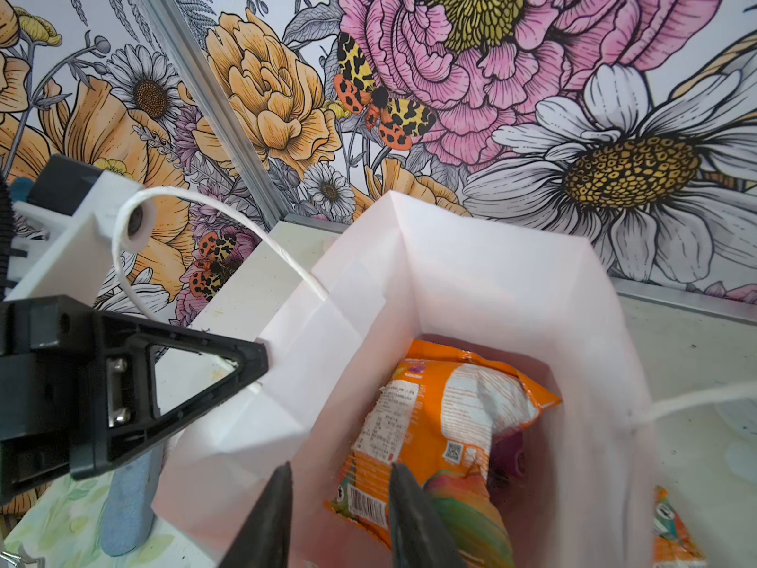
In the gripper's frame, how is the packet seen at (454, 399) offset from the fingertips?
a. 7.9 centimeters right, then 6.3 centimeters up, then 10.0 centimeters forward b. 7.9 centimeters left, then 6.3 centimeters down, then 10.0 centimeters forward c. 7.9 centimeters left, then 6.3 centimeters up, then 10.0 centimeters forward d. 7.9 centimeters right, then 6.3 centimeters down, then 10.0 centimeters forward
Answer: d.
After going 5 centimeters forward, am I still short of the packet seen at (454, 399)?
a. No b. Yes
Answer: b.
